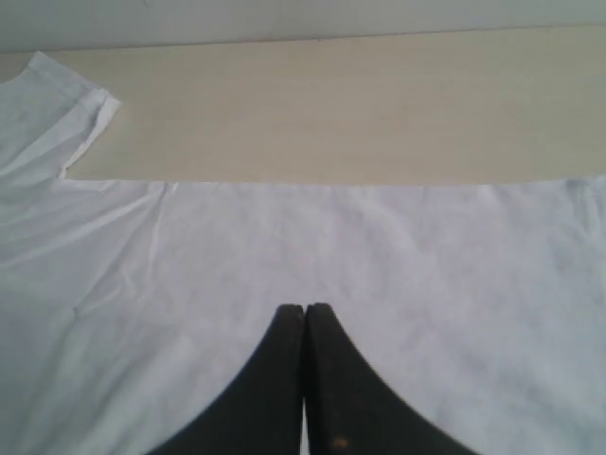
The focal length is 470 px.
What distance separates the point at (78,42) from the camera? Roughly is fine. 0.50 m
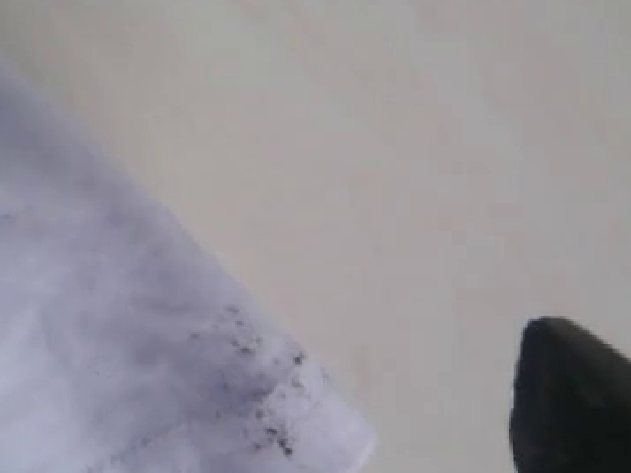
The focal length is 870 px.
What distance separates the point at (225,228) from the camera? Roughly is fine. 0.18 m
